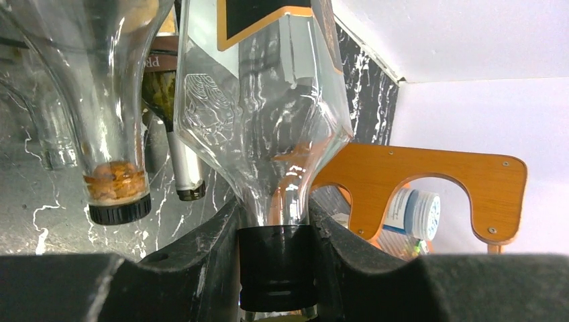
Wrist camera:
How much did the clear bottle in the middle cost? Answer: Can't tell from the photo
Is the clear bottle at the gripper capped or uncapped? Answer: Capped
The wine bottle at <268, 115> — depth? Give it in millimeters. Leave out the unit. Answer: 107
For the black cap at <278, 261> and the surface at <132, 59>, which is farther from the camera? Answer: surface at <132, 59>
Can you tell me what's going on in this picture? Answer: A dark gripper is at the black cap of a clear bottle, with other bottles on a dark, white-veined marbled surface and an orange-brown wooden piece with curved cutouts nearby.
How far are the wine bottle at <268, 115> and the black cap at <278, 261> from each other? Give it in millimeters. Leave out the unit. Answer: 54
